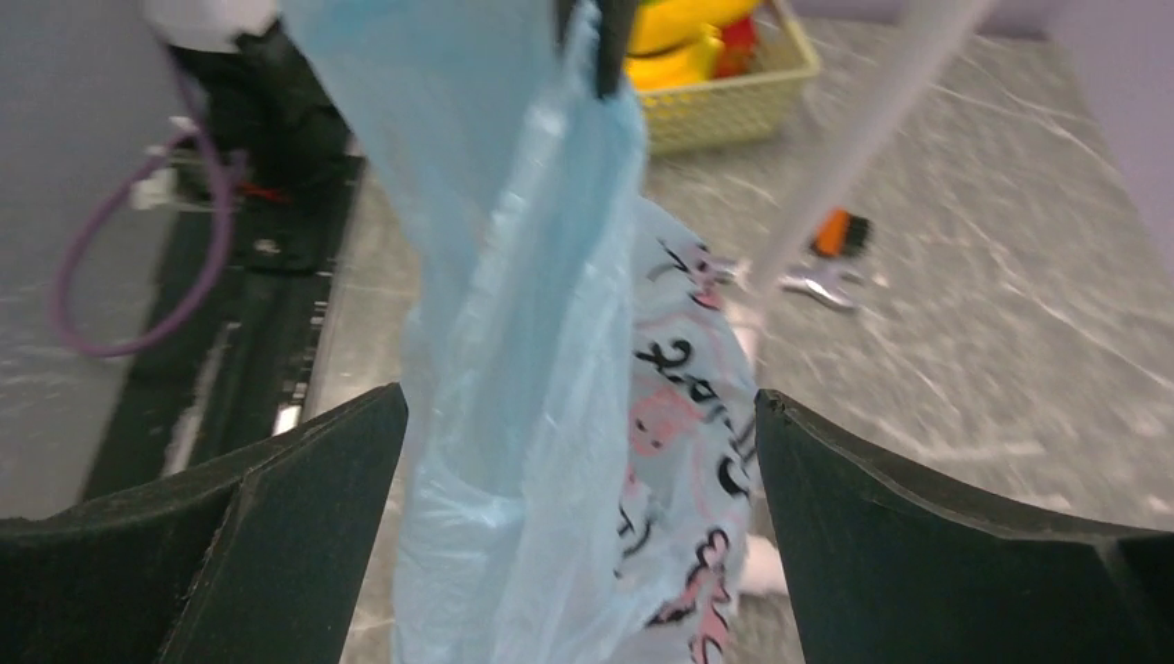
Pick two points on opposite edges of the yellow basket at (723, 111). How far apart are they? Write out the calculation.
True size ≈ 15.5 cm
Edges: (652, 154), (807, 40)
Size in the image = √((807 − 652)² + (154 − 40)²) = 192 px
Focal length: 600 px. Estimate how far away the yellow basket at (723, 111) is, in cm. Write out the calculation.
Depth = focal length × true size / size in the image = 600 × 15.5 / 192 = 48.4 cm
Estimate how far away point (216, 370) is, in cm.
41.2
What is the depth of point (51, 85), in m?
0.50
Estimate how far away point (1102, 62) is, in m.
0.61
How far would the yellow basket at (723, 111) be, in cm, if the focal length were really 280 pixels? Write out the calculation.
Depth = focal length × true size / size in the image = 280 × 15.5 / 192 = 22.6 cm
